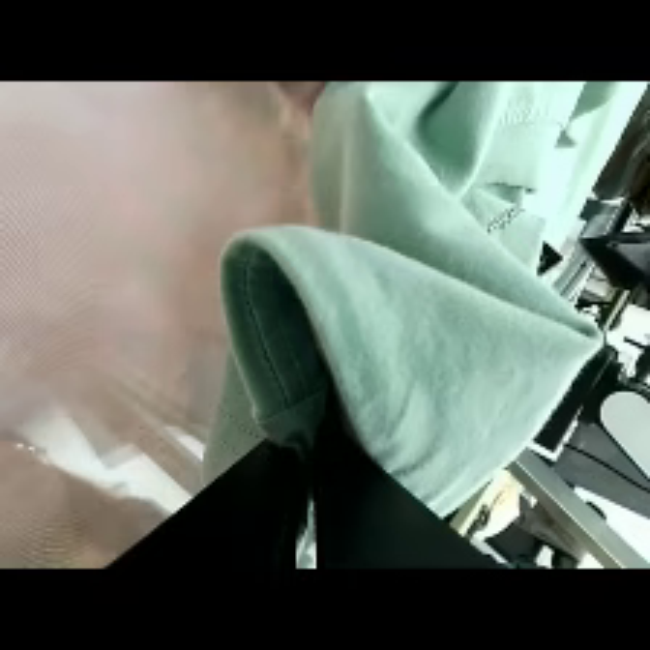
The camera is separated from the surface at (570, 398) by 776 millimeters.
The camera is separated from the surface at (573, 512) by 615 millimeters.
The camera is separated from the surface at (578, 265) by 878 millimeters.
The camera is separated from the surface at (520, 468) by 643 millimeters.
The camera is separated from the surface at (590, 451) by 1811 millimeters.
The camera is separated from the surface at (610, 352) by 785 millimeters.
